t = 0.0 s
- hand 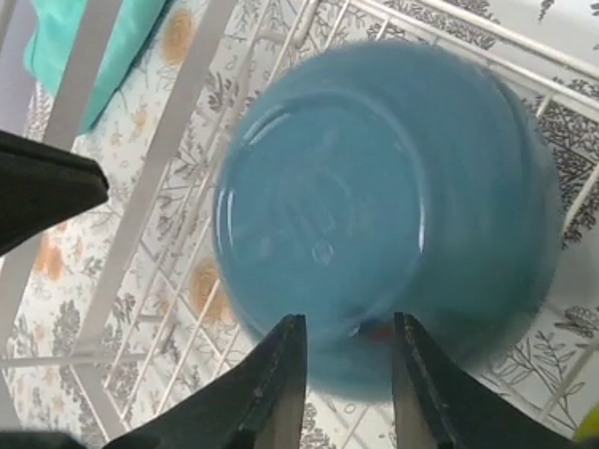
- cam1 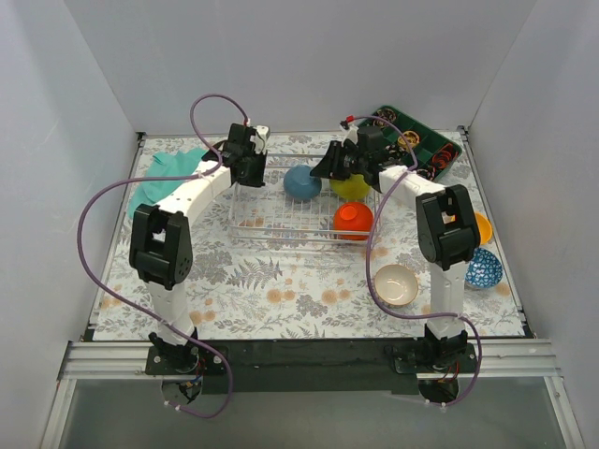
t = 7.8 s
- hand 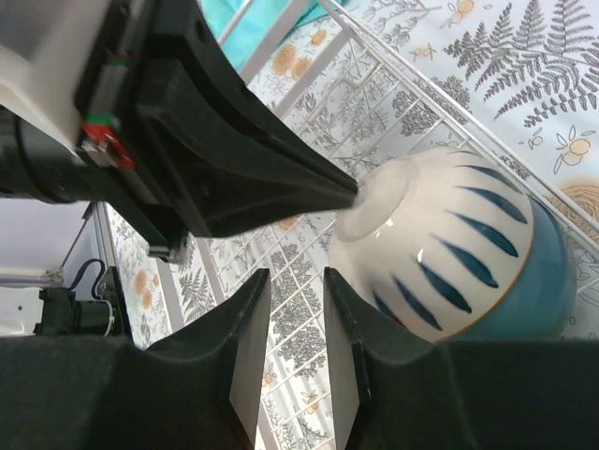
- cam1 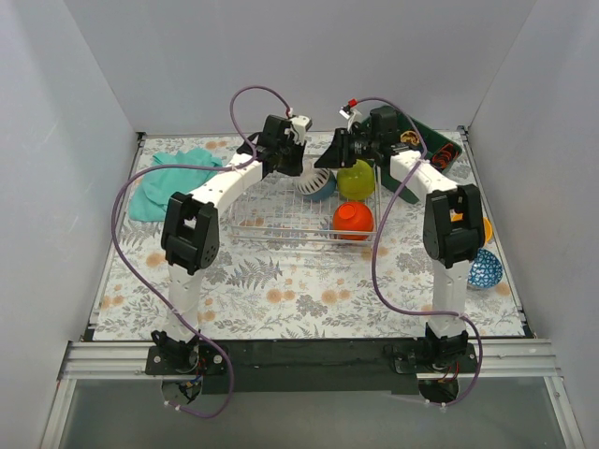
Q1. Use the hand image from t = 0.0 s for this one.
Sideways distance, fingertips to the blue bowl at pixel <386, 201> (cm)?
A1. Right 0.9 cm

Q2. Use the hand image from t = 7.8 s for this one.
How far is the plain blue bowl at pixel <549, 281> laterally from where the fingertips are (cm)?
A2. Right 11.4 cm

